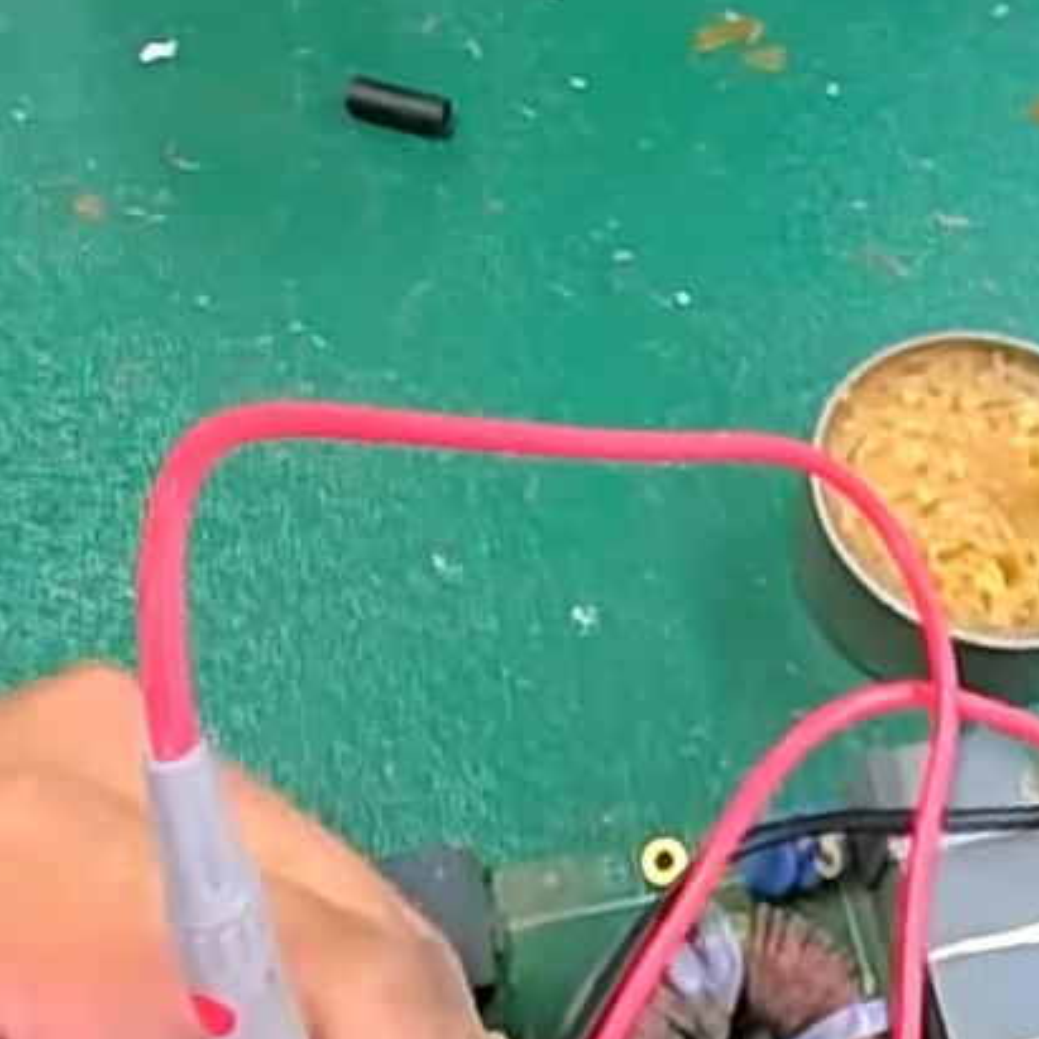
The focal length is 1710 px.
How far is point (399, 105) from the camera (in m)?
0.379
